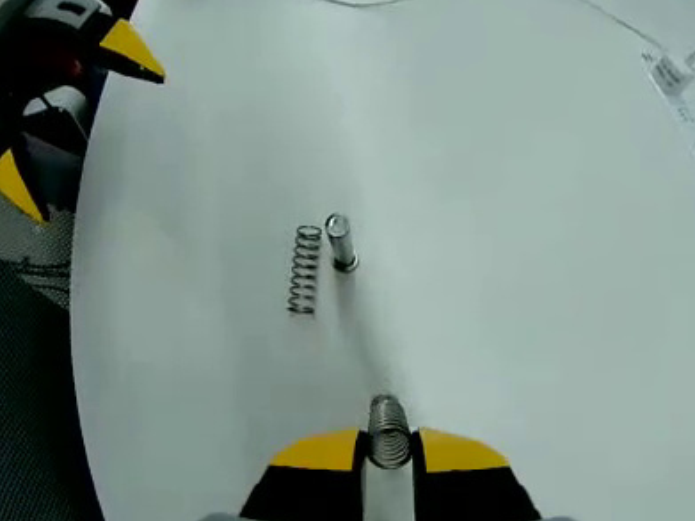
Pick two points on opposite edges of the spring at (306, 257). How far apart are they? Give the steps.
True size ≈ 5.3 cm
Opposite edges: (301, 311), (309, 226)
Size in the image = sqrt((309 - 301)^2 + (311 - 226)^2) = 85 px
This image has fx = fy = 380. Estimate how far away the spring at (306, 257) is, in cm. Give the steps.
Depth = focal length * true size / size in the image = 380 * 5.3 / 85 = 23.7 cm
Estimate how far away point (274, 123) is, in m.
0.26
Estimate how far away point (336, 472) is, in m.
0.07
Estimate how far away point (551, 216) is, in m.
0.24
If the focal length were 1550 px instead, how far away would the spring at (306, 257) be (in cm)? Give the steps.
Depth = focal length * true size / size in the image = 1550 * 5.3 / 85 = 96.6 cm
